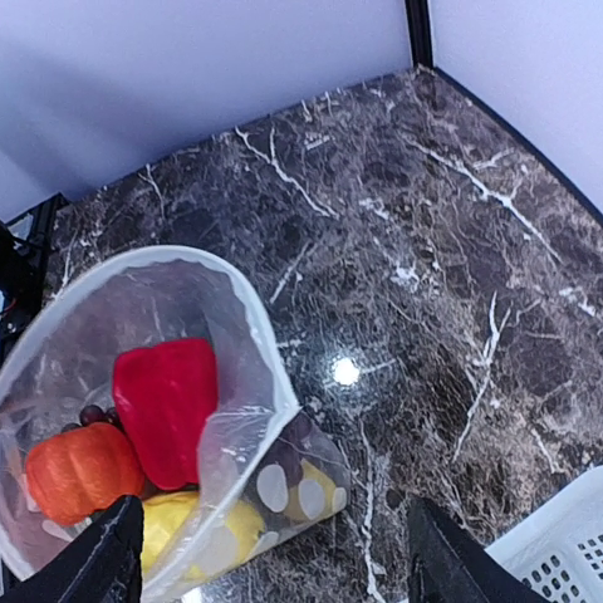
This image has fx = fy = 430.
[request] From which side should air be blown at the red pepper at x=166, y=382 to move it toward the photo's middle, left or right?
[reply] left
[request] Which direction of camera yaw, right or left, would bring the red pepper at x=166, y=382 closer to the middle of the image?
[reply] left
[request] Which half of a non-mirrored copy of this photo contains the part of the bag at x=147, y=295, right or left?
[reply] left
